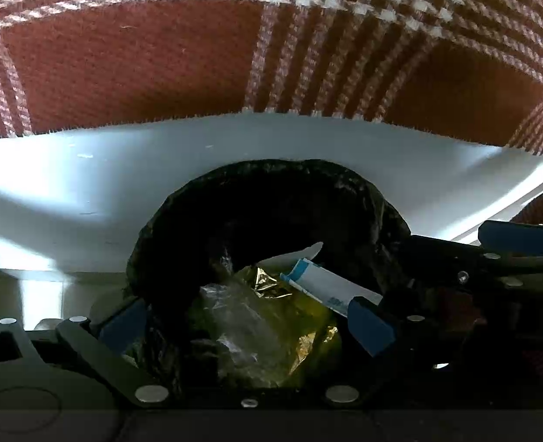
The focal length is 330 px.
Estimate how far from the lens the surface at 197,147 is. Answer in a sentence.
The surface at 197,147 appears at a camera distance of 27.1 cm.
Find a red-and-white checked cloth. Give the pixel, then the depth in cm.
208,34, 12.7 cm
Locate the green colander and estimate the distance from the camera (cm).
I don't see any green colander in this image.
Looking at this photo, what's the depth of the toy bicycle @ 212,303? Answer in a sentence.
This image doesn't seem to have a toy bicycle in it.
